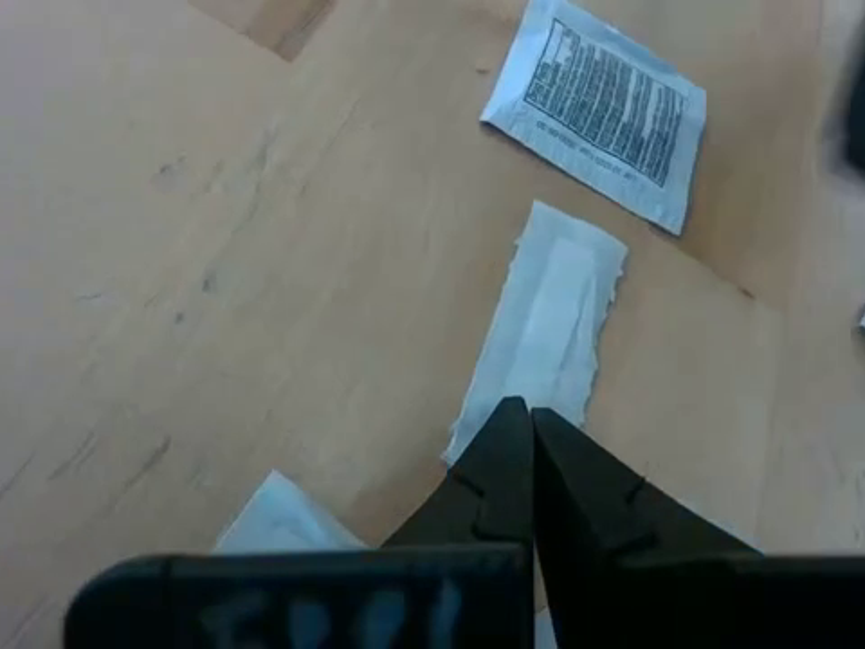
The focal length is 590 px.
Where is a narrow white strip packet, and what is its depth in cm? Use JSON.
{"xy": [543, 332], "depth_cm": 12.0}
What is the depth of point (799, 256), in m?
0.159
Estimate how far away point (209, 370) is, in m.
0.094
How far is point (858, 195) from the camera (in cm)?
17.8
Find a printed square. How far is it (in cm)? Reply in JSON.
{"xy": [595, 110], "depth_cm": 14.2}
